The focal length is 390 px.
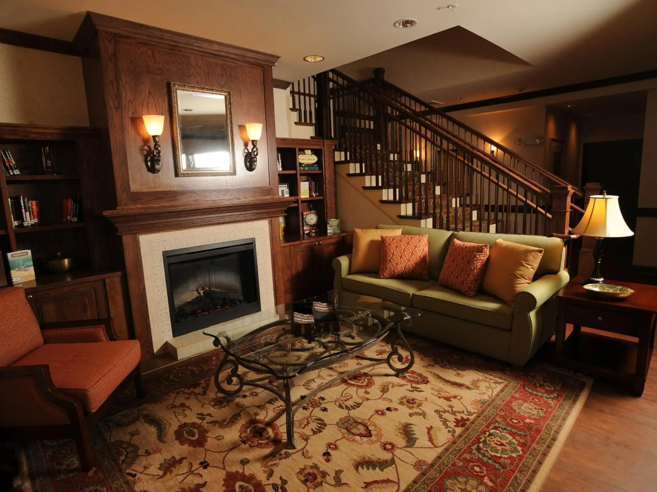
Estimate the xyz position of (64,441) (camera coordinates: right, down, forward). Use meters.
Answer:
(-1.55, 1.15, 2.28)

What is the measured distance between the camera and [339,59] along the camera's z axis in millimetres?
3985

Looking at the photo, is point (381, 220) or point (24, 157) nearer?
point (24, 157)

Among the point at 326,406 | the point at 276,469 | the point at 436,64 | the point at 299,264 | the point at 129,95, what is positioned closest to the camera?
the point at 276,469

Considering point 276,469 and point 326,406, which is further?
point 326,406

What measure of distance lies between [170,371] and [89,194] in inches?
66.4

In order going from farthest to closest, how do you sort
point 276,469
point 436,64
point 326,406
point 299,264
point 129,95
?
point 436,64, point 299,264, point 129,95, point 326,406, point 276,469

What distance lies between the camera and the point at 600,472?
186 cm

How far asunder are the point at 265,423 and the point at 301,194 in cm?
303

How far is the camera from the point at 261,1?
2.69 metres

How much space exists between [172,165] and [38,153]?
1.10m

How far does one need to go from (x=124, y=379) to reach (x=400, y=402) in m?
1.73

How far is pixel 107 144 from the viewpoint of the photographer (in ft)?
10.0

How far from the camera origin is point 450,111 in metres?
7.62

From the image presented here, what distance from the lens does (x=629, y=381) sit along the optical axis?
251cm

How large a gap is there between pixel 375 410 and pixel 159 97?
2929mm

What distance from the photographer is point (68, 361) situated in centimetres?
221

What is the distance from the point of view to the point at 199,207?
11.2 ft

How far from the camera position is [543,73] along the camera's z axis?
536cm

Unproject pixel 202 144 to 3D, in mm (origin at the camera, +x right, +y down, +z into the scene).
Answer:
(-1125, -910, 3472)

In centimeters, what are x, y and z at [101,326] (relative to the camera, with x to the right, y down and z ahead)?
(-151, 54, 258)

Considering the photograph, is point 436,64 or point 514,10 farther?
point 436,64

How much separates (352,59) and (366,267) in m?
2.16
